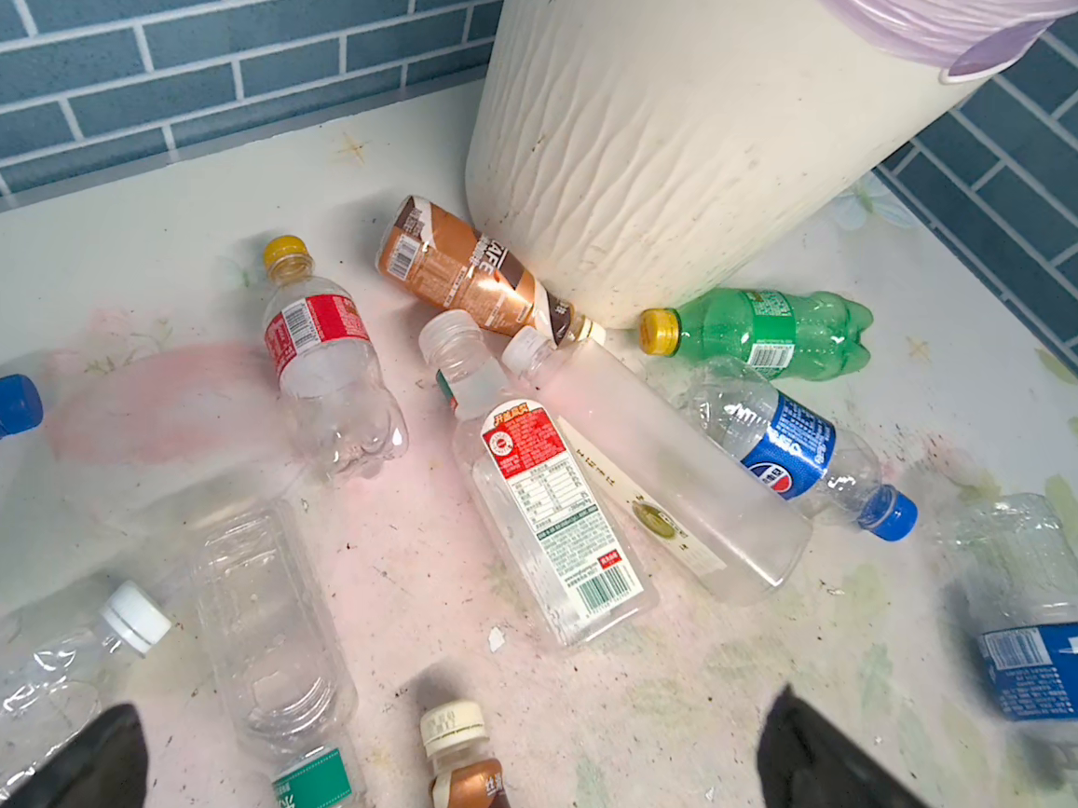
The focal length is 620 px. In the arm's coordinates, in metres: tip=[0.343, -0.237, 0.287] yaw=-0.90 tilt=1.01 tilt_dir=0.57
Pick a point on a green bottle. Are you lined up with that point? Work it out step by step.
Green bottle: at (786, 334)
Spot straight below the gripper: (359, 758)
Error right in the image ~ 0.274 m
Error up in the image ~ 0.233 m
Image right, in the arm's axes = (cos(yaw), sin(yaw)) = (cos(-0.90), sin(-0.90)) = (0.622, -0.783)
Image up, in the arm's axes = (-sin(yaw), cos(yaw)) = (0.783, 0.622)
Move = error right * image right + error up * image up = 0.274 * (0.622, -0.783) + 0.233 * (0.783, 0.622) = (0.353, -0.070) m
New position = tip + move = (0.343, -0.237) + (0.353, -0.070) = (0.696, -0.307) m
Distance to move = sqrt(0.353**2 + (-0.070)**2) = 0.360 m
Lined up (within 0.02 m)? 0.360 >= 0.02, so no
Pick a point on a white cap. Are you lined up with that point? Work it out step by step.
White cap: at (134, 618)
Spot straight below the gripper: (359, 758)
Error right in the image ~ -0.117 m
Error up in the image ~ 0.056 m
Image right, in the arm's axes = (cos(yaw), sin(yaw)) = (cos(-0.90), sin(-0.90)) = (0.622, -0.783)
Image up, in the arm's axes = (-sin(yaw), cos(yaw)) = (0.783, 0.622)
Move = error right * image right + error up * image up = -0.117 * (0.622, -0.783) + 0.056 * (0.783, 0.622) = (-0.029, 0.126) m
New position = tip + move = (0.343, -0.237) + (-0.029, 0.126) = (0.314, -0.111) m
Distance to move = sqrt((-0.029)**2 + 0.126**2) = 0.129 m
Lined up (within 0.02 m)? 0.129 >= 0.02, so no
